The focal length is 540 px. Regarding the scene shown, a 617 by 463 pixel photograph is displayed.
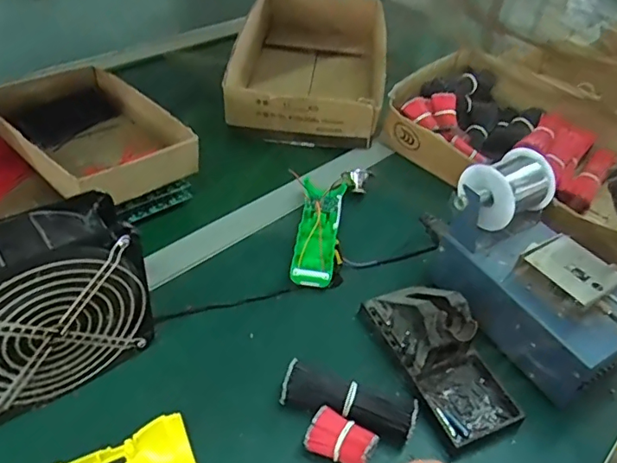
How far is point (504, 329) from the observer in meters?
0.515

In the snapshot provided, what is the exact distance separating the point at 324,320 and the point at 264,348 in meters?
0.067

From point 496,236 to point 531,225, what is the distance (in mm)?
51

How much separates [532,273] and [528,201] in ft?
0.318

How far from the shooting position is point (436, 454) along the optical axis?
443 millimetres

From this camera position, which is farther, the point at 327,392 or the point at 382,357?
the point at 382,357

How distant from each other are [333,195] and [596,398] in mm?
341

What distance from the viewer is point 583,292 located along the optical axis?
485 mm

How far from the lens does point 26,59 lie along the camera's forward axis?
3.888ft

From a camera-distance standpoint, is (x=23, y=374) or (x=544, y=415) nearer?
(x=23, y=374)

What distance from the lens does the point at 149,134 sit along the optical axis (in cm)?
65.6

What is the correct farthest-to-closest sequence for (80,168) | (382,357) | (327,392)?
1. (80,168)
2. (382,357)
3. (327,392)

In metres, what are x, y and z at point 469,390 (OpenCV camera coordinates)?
(0.146, 0.145, 0.490)

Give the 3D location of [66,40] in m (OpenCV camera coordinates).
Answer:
(-0.544, -0.430, 1.219)

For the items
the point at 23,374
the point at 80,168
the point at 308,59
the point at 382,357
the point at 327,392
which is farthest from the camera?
the point at 308,59

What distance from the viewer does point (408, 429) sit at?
1.411 ft

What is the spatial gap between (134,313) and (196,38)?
537 millimetres

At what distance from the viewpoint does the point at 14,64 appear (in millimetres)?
1175

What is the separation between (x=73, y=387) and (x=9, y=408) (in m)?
0.047

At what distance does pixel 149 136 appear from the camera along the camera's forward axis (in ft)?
2.152

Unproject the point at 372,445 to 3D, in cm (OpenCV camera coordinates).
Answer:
(4.9, 16.5, 41.8)

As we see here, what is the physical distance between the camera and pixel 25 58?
118.4 cm
